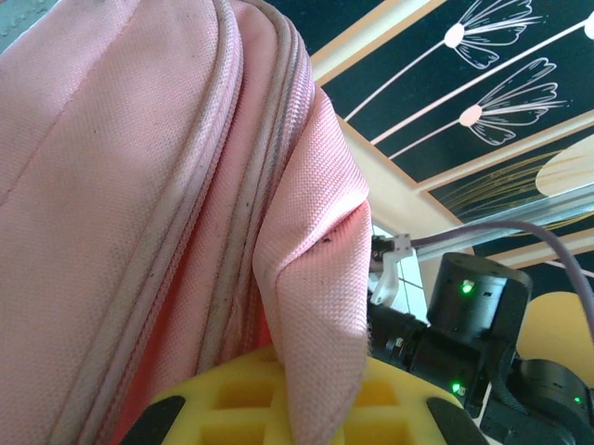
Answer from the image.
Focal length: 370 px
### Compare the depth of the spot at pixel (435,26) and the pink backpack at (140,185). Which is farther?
the spot at pixel (435,26)

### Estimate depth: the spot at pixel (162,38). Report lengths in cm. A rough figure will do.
12 centimetres

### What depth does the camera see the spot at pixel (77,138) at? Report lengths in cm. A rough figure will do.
10 centimetres

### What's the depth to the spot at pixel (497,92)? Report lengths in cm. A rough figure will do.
48 centimetres

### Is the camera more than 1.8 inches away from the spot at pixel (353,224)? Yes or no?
yes

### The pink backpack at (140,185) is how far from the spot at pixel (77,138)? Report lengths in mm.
25 millimetres

